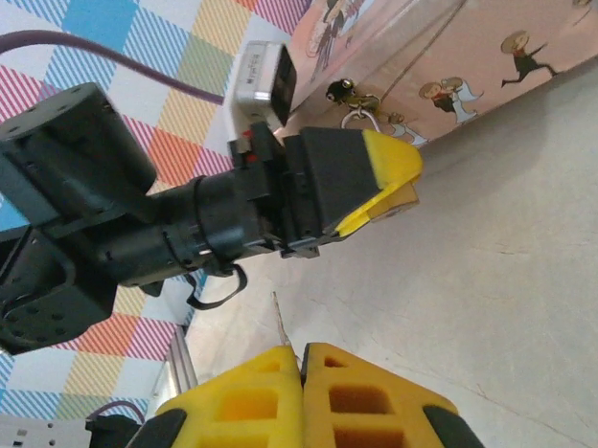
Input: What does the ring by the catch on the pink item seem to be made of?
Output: It seems to be made of shiny metal.
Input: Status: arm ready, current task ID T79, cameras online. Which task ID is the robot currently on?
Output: T79
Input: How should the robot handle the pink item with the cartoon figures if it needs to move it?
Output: Hold it gently by its sides and avoid pulling on the catch or scratching the printed pictures.
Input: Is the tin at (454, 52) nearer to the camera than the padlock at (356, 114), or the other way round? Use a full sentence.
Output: The padlock at (356, 114) and the tin at (454, 52) differ in depth, and the closer of them is the tin.
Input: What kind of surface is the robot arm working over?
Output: A pale, scuffed flat surface
